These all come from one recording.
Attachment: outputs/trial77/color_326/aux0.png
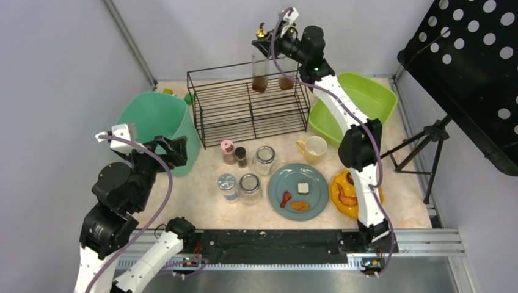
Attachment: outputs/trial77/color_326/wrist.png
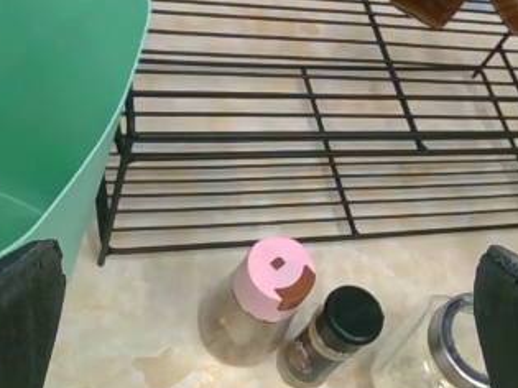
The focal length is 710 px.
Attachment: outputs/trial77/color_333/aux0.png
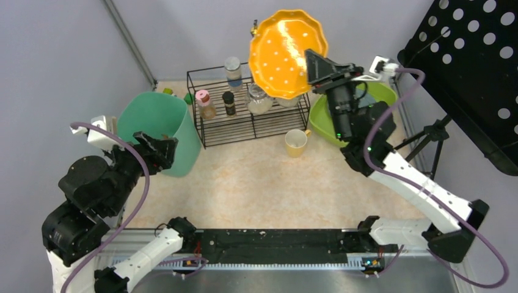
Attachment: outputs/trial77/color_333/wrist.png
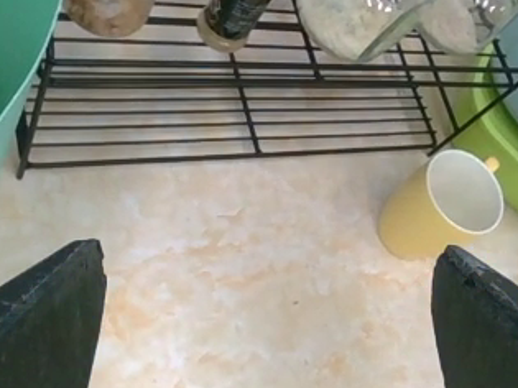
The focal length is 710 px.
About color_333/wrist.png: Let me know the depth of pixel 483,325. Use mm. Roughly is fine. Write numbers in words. one hundred thirteen millimetres
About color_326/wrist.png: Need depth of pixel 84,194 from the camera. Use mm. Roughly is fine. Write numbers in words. three hundred four millimetres
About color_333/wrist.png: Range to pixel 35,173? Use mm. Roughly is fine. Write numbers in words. five hundred seventy-nine millimetres
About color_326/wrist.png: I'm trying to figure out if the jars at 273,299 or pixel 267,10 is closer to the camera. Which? the jars at 273,299
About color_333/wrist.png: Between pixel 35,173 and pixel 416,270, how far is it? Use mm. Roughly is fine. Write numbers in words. three hundred sixty-six millimetres
